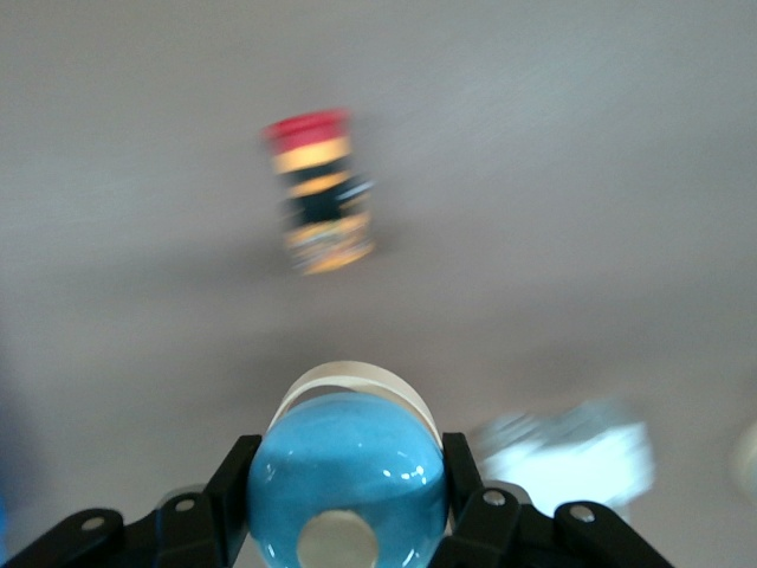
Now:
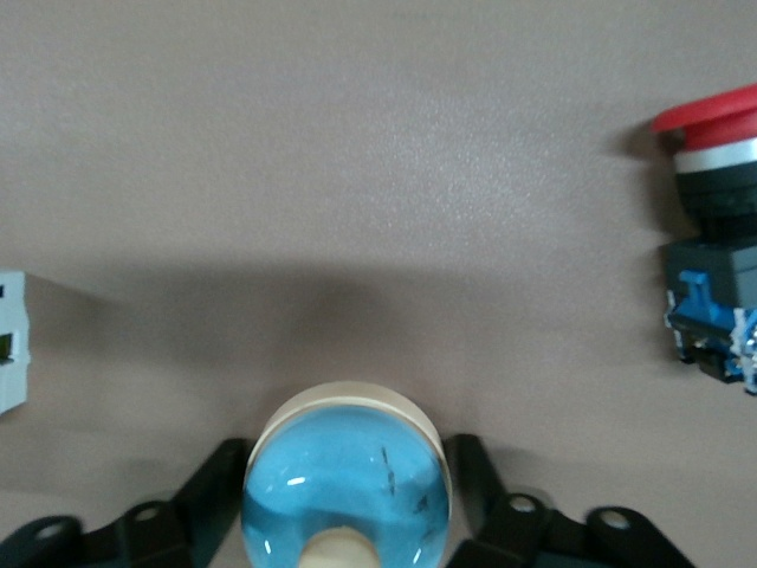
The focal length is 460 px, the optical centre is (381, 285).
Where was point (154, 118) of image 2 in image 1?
[672, 305]
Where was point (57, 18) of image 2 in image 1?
[617, 276]
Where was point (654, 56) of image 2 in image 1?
out of view
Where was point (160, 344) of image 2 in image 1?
[690, 408]
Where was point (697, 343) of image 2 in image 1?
out of view
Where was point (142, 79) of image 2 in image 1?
[663, 290]
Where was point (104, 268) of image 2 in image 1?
[656, 381]
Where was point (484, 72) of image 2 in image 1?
out of view
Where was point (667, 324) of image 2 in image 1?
out of view
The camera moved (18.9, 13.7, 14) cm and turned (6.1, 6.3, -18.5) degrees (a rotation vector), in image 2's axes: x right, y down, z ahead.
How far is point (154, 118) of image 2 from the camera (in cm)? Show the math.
Same point in image 1: (672, 305)
Lens distortion: small
With the camera's turn undone = (672, 305) rotated by (-6.1, -6.3, 18.5) degrees = (584, 431)
Shift in x = 584 − 154 = 430 px
Pixels from centre = 584 − 381 = 203 px
Depth = (focal length × move right − pixels from centre × move ahead) ÷ shift = (460 × 18.9 − 203 × 14) ÷ 430 = (8694 − 2842) ÷ 430 = 5852 ÷ 430 = 13.6 cm
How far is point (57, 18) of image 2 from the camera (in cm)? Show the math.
Same point in image 1: (617, 276)
Lens distortion: small
With the camera's turn undone = (617, 276) rotated by (-6.1, -6.3, 18.5) degrees = (543, 388)
Shift in x = 543 − 57 = 486 px
Pixels from centre = 543 − 381 = 162 px
Depth = (focal length × move right − pixels from centre × move ahead) ÷ shift = (460 × 18.9 − 162 × 14) ÷ 486 = (8694 − 2268) ÷ 486 = 6426 ÷ 486 = 13.2 cm
